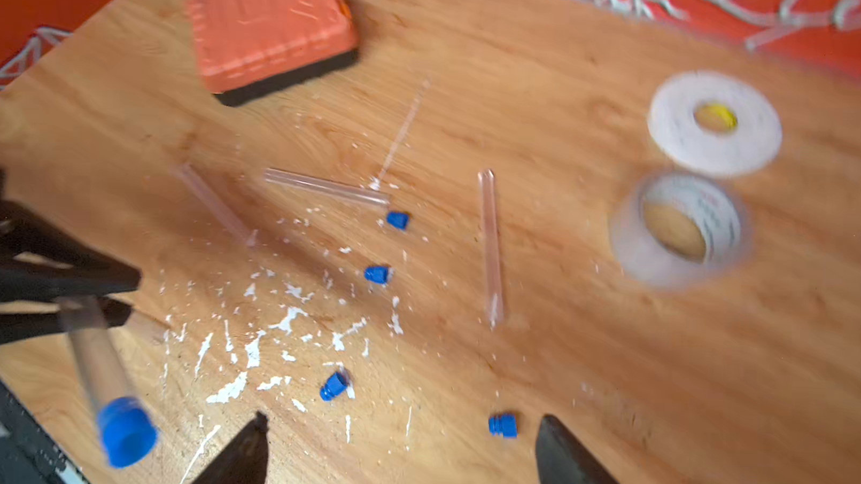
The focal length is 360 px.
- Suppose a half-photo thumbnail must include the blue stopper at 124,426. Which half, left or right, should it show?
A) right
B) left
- B
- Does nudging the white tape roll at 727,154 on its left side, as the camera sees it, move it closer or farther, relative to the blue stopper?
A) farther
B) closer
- A
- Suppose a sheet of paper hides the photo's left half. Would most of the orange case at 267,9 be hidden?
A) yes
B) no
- A
